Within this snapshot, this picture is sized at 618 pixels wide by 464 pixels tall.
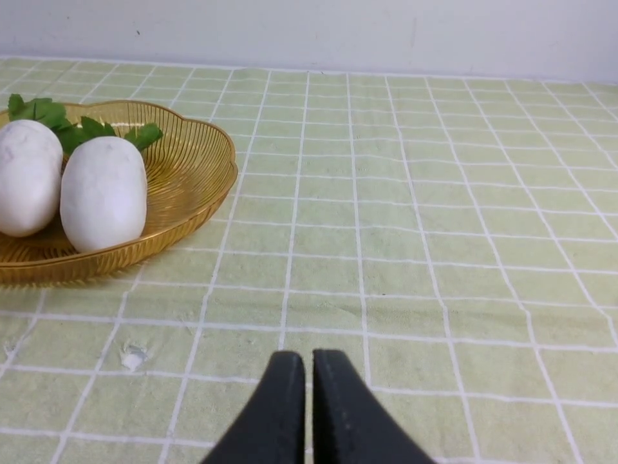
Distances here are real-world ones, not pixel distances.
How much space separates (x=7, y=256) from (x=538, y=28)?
63.4 cm

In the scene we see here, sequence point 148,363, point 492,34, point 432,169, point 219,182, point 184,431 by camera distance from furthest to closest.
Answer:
point 492,34
point 432,169
point 219,182
point 148,363
point 184,431

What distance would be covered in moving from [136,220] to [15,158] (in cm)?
9.5

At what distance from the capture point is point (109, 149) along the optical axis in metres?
0.412

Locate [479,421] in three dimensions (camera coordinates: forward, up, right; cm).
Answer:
(29.2, -9.4, 8.5)

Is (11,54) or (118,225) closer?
(118,225)

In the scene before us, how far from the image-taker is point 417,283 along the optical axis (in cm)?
38.3

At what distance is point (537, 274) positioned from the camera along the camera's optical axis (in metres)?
0.398

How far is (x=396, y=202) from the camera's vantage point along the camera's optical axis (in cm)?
47.2

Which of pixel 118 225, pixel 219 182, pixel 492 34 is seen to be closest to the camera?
pixel 118 225

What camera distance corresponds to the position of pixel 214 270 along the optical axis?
38.5 cm

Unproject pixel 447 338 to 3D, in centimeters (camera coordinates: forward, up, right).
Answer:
(34.1, -6.2, 8.0)

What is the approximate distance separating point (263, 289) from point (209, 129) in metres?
0.181

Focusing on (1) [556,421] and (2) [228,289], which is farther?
(2) [228,289]

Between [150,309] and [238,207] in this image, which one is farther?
[238,207]

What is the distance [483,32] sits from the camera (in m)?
0.721

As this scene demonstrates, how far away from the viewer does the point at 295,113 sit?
0.626 metres

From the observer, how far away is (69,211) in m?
0.369

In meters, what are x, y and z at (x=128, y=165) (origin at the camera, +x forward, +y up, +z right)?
(0.407, 0.047, -0.127)

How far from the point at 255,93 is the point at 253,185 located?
0.723 ft

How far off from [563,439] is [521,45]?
0.567 metres

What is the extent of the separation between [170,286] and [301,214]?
12.6 cm

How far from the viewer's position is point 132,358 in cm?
31.5
